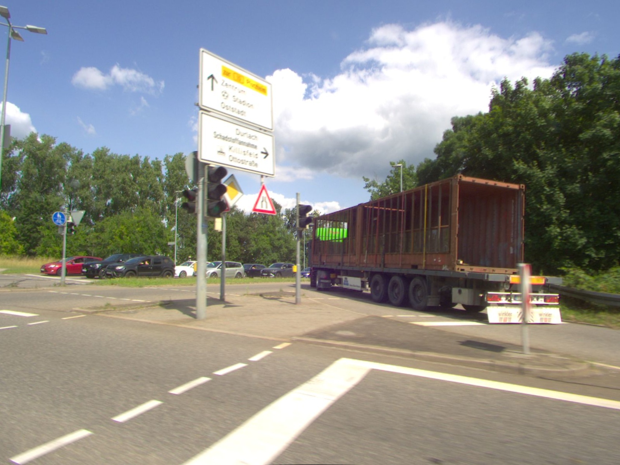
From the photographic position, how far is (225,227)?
516 inches

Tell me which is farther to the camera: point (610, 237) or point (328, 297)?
point (610, 237)

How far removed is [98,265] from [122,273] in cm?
397

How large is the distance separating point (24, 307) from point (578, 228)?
2127cm

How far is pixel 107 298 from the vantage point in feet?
40.9

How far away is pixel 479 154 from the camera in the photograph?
846 inches

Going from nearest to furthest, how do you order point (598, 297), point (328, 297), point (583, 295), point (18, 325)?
point (18, 325), point (598, 297), point (583, 295), point (328, 297)

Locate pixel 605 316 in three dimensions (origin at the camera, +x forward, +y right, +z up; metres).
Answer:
(10.59, 8.27, -2.25)

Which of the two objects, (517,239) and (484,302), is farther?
(517,239)

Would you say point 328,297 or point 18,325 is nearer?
point 18,325

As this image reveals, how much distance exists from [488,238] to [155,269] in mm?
19937

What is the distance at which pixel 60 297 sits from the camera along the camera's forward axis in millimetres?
12265

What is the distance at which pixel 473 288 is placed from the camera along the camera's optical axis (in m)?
10.4

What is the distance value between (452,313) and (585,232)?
9.67 metres

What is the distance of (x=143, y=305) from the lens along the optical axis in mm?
10334

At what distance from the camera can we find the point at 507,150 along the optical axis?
2051 centimetres

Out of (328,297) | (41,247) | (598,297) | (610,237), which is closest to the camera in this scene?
(598,297)

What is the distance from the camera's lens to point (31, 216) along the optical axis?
72898 mm

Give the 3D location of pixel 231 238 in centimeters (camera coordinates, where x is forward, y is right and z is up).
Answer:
(7662, -1576, -120)

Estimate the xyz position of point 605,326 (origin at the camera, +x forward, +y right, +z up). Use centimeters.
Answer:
(987, 770, -235)

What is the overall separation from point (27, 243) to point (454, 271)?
277 feet

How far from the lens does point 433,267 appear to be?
11.3m

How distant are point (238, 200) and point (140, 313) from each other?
3530 millimetres
